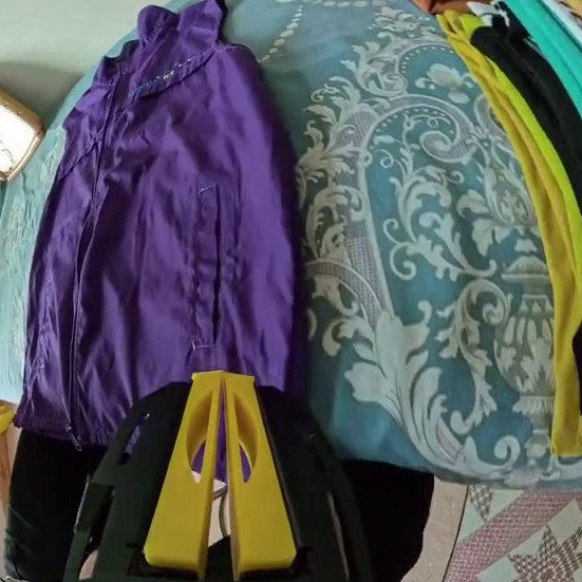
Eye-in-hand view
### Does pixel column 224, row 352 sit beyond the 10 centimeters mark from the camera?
Yes

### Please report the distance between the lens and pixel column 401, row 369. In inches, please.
The camera is 6.4 inches from pixel column 401, row 369.

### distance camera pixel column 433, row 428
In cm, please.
About 14.7 centimeters.

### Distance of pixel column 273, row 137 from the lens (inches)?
9.0 inches or so.

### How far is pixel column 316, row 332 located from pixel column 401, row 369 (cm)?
My estimate is 5.8 centimeters.

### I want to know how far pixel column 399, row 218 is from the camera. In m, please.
About 0.190 meters from the camera.

